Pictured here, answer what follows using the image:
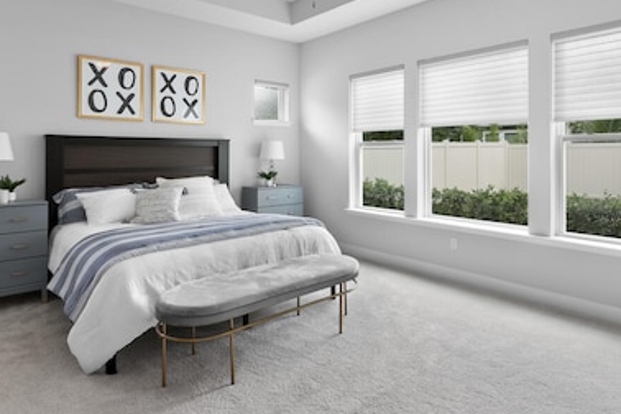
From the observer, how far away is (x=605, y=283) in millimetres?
3412

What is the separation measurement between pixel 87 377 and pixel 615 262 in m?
3.66

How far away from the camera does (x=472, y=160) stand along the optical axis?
4417 millimetres

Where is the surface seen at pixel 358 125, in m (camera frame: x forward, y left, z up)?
(5.40, -0.60, 1.02)

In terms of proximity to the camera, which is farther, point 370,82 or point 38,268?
point 370,82

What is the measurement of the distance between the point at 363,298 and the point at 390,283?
0.52m

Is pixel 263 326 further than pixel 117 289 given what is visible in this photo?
Yes

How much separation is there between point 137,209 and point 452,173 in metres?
3.16

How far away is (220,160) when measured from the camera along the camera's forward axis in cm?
537

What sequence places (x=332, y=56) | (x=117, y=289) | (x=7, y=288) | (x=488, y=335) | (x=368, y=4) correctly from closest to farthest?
(x=117, y=289) < (x=488, y=335) < (x=7, y=288) < (x=368, y=4) < (x=332, y=56)

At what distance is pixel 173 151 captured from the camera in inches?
198

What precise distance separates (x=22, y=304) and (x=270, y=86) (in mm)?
3654

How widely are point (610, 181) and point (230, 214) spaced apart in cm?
333

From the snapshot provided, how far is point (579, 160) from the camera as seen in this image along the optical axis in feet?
11.8

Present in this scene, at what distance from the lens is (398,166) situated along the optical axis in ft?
16.9

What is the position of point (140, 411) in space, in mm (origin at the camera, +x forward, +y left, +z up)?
(2368, 846, -1004)

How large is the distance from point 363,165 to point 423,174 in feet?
3.13

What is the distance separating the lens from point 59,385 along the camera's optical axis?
2614 mm

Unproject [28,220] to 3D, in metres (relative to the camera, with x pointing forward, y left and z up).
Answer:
(3.82, 2.36, -0.10)

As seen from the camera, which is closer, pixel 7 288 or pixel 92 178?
pixel 7 288

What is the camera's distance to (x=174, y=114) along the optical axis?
5.03 metres

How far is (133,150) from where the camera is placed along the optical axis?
475 cm

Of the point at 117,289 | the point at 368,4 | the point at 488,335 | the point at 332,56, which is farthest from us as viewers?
the point at 332,56
